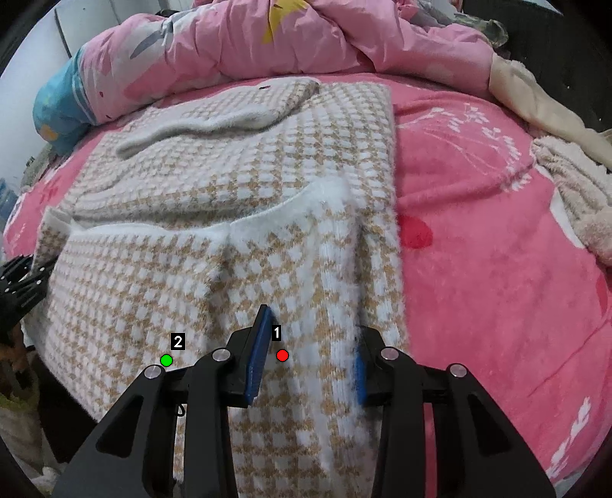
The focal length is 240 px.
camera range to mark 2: 11cm
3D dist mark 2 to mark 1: 7cm
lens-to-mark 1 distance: 11cm
